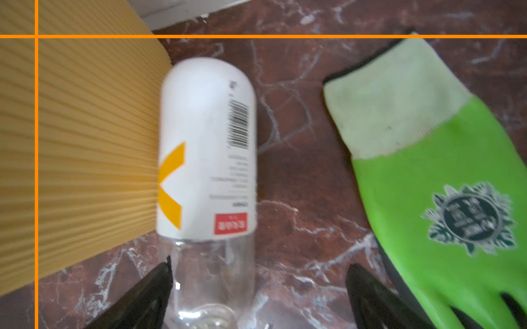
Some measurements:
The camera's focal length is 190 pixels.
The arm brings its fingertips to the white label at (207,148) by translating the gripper 2.7 cm left, 4.9 cm up and 3.6 cm forward.
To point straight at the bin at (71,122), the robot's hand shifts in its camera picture up.
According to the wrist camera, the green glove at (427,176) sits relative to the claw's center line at 2.4 cm up.
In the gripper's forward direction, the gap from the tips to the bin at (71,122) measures 1.9 cm.
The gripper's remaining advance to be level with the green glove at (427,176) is 4.7 cm.
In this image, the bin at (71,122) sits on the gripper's left.
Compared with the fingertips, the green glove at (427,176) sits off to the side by 11.9 cm right.
